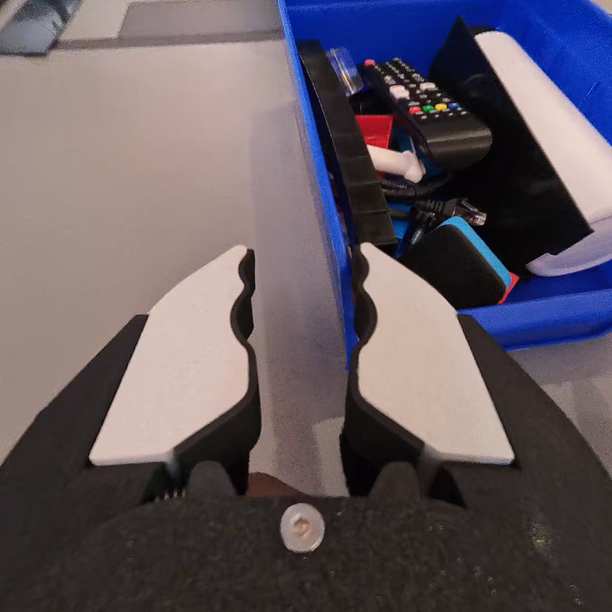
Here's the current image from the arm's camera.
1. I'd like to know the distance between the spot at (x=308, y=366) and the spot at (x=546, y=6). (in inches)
12.7
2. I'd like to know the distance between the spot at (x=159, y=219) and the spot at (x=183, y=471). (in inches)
9.6
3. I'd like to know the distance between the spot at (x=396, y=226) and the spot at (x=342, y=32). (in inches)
7.7
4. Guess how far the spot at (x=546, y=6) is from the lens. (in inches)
10.1
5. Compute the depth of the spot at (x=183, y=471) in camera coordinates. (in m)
0.066
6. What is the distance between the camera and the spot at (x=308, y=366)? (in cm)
22.0
